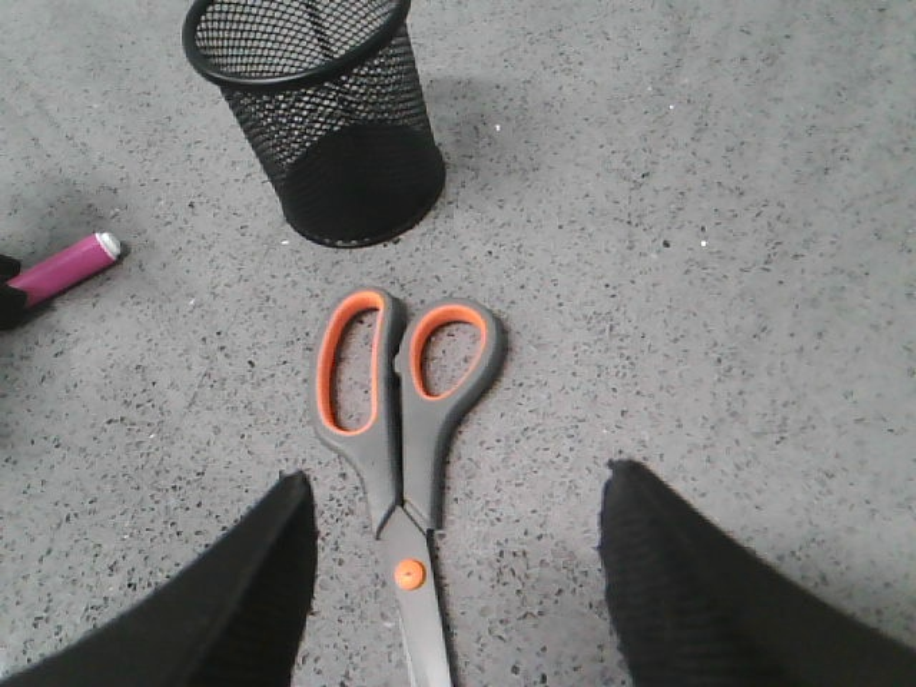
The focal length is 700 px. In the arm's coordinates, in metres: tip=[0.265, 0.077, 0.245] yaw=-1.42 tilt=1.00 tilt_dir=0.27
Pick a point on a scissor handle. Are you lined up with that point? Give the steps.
Scissor handle: at (369, 447)
Going straight down, the gripper lands at: (546, 665)
Gap right in the picture ≈ -0.056 m
Gap up in the picture ≈ 0.073 m
Picture right, in the arm's axes = (cos(yaw), sin(yaw)) = (cos(-1.42), sin(-1.42)) = (0.150, -0.989)
Picture up, in the arm's axes = (-sin(yaw), cos(yaw)) = (0.989, 0.150)
Move = gap right * picture right + gap up * picture up = -0.056 * (0.150, -0.989) + 0.073 * (0.989, 0.150) = (0.064, 0.066) m
Target = tip + move = (0.265, 0.077) + (0.064, 0.066) = (0.329, 0.143) m
Distance to move = sqrt(0.064^2 + 0.066^2) = 0.092 m
Lined up (within 0.02 m)? 0.092 >= 0.02, so no
